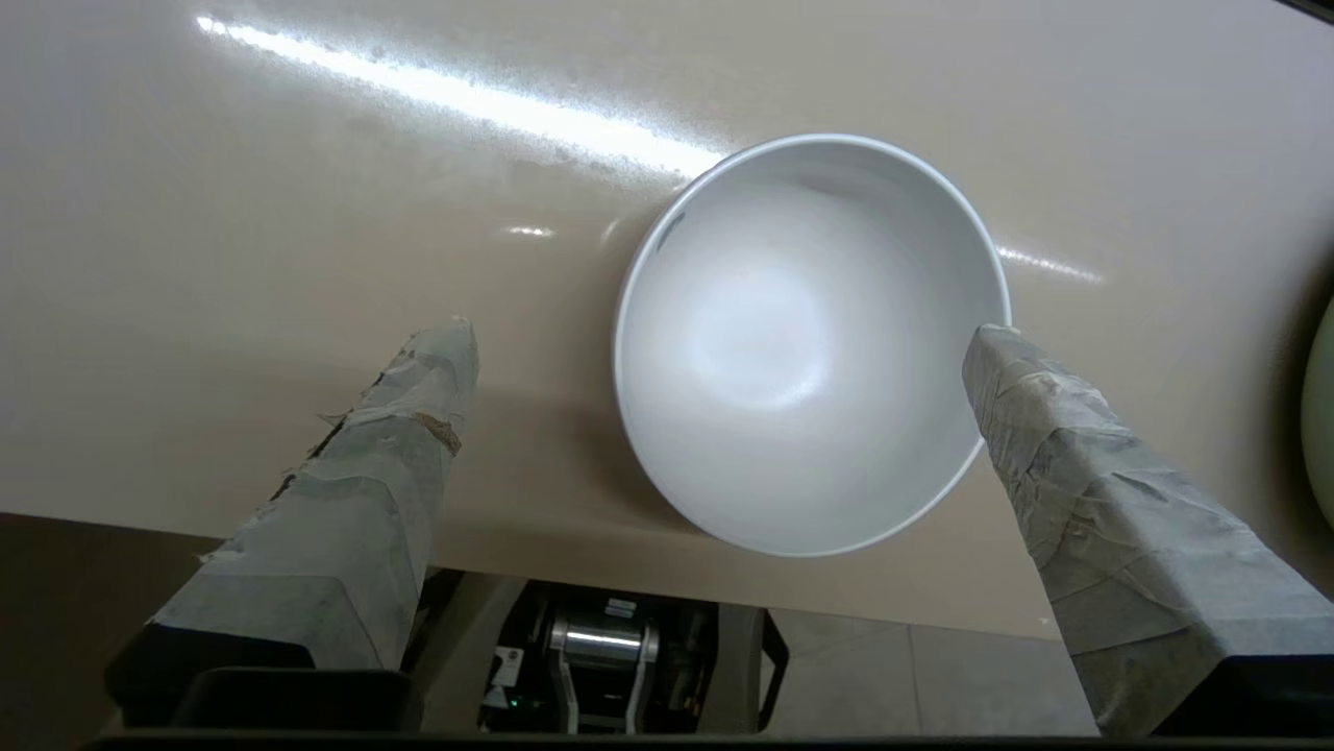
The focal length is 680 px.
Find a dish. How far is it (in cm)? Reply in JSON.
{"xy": [808, 344], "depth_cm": 22.6}
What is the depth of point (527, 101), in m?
0.209
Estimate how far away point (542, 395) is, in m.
0.226
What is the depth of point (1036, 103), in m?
0.244
